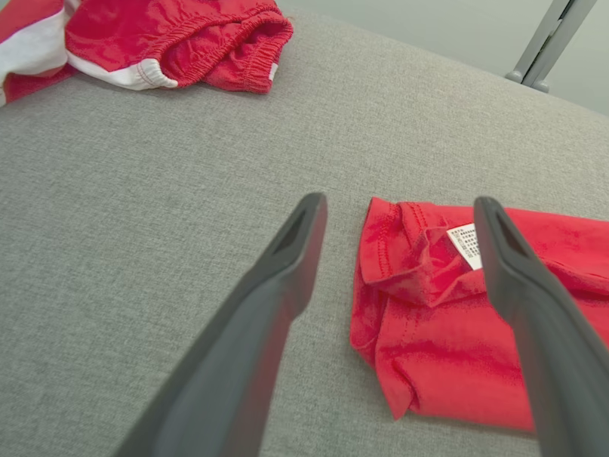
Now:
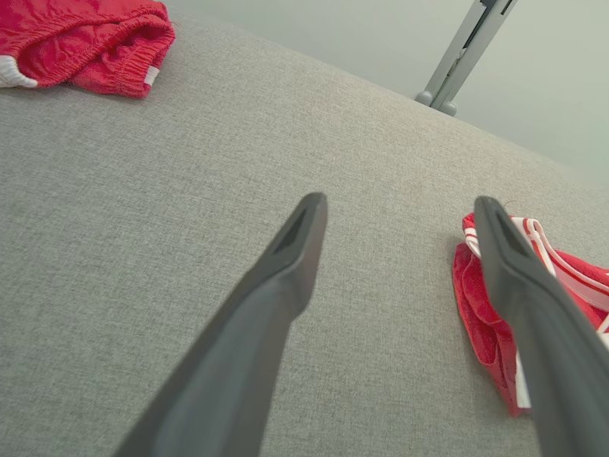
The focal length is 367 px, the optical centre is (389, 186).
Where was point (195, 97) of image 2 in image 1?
[310, 90]
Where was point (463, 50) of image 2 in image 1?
[559, 21]
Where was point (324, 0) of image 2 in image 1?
out of view
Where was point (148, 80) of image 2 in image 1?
[270, 75]
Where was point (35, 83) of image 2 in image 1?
[175, 83]
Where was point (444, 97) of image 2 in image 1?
[535, 75]
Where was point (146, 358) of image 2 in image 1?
[296, 344]
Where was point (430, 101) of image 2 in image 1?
[520, 81]
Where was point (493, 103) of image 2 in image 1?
[590, 79]
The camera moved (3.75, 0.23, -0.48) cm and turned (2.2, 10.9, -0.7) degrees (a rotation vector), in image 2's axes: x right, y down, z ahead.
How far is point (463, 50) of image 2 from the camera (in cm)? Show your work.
In image 1: (559, 21)
Lens distortion: small
With the camera's turn undone = (559, 21) rotated by (-2.2, -10.9, 0.7) degrees = (480, 49)
Disparity in x = 480 − 463 = 17 px
Pixels from centre = 480 − 389 = 91 px
Depth = (focal length × move right − pixels from centre × move ahead) / disparity = (367 × 3.75 − 91 × (-0.48)) / 17 = (1376.25 − (-43.68)) / 17 = 1419.93 / 17 = 83.5 cm
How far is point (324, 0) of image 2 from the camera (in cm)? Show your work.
In image 1: out of view, so can't triangulate
Depth ≈ 75.3 cm
